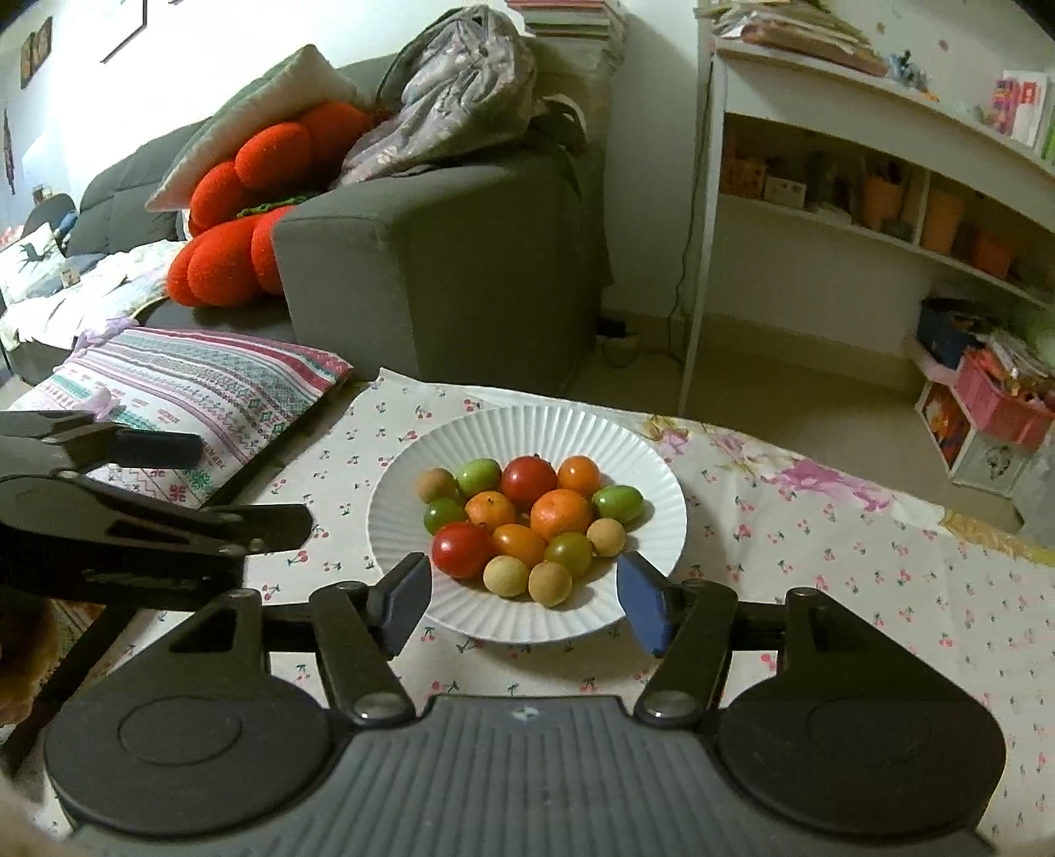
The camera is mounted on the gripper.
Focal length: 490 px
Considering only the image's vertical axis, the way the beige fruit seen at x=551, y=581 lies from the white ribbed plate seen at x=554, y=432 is down.
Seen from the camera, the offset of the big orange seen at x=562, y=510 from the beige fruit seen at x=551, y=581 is 0.9 cm to the right, 3.6 cm up and 4.2 cm forward.
